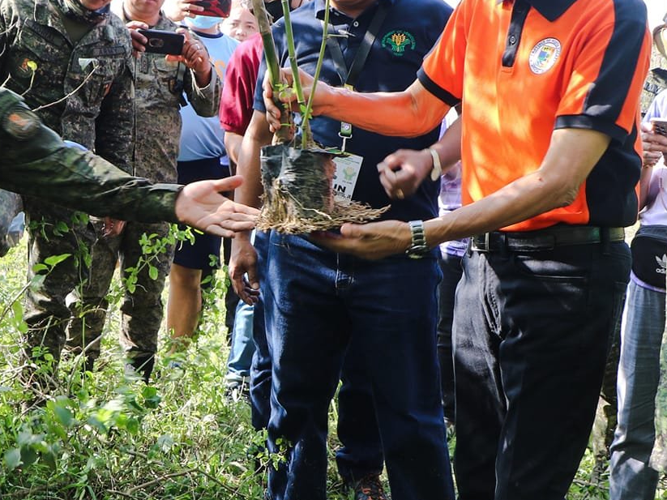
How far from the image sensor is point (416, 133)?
380 cm

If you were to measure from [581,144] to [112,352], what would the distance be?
3.22 meters

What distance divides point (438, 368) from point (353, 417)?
1004mm

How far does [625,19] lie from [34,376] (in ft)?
9.14

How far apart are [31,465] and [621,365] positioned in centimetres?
232

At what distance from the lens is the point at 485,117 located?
3.32 m

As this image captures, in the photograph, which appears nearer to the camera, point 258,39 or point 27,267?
point 258,39

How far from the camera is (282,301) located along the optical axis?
409 centimetres

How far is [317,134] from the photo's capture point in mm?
4068

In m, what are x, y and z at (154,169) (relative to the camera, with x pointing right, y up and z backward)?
(-0.95, 0.43, -5.86)

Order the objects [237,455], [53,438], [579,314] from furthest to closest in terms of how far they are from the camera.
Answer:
1. [237,455]
2. [53,438]
3. [579,314]

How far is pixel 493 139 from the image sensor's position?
3.28 m

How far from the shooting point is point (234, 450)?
4.84 metres

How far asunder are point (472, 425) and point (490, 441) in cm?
7

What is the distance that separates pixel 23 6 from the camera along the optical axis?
17.0 ft

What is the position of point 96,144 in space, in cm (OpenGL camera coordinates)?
(-120, 54, -558)

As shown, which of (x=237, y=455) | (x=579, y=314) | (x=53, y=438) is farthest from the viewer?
(x=237, y=455)

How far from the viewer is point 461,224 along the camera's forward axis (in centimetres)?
313

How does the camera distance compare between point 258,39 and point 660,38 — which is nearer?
point 258,39

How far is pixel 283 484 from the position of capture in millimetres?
4214

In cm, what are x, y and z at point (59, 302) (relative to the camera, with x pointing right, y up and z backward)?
(-132, -25, -527)

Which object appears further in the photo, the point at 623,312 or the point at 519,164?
the point at 623,312

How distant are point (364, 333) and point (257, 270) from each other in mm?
791
